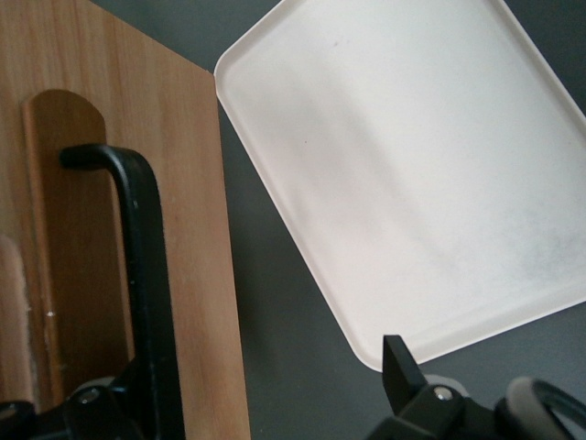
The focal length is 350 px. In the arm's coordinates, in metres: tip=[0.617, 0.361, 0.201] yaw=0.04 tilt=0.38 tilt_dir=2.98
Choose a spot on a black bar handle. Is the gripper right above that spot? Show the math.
Black bar handle: pixel (146, 276)
Spot straight below the gripper: (367, 260)
Error right in the image ~ -0.025 m
Error up in the image ~ 0.036 m (measured parallel to the ground, though from here the point appears below the landing spot)
Image right, in the arm's axes = (cos(yaw), sin(yaw)) = (cos(0.04), sin(0.04)) = (0.999, 0.040)
Image up, in the arm's axes = (-sin(yaw), cos(yaw)) = (-0.040, 0.999)
Move = error right * image right + error up * image up = -0.025 * (0.999, 0.040) + 0.036 * (-0.040, 0.999) = (-0.026, 0.035) m
Goal = tip + move = (0.617, 0.361) + (-0.026, 0.035) = (0.591, 0.396) m
Distance to move = sqrt((-0.026)**2 + 0.035**2) = 0.044 m
Lined up (within 0.02 m)? 0.044 >= 0.02, so no
